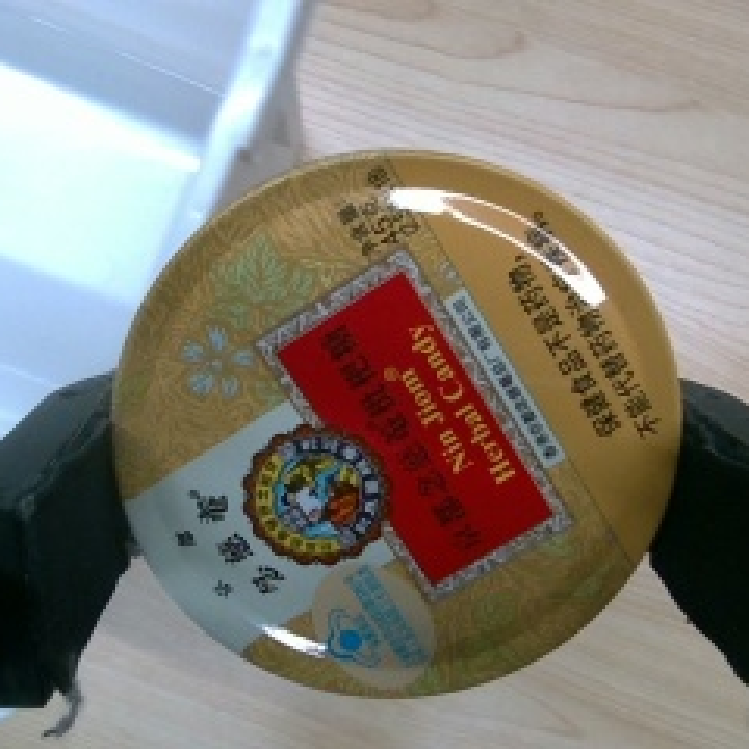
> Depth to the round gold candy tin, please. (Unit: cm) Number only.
7.4
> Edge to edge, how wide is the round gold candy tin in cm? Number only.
6.4
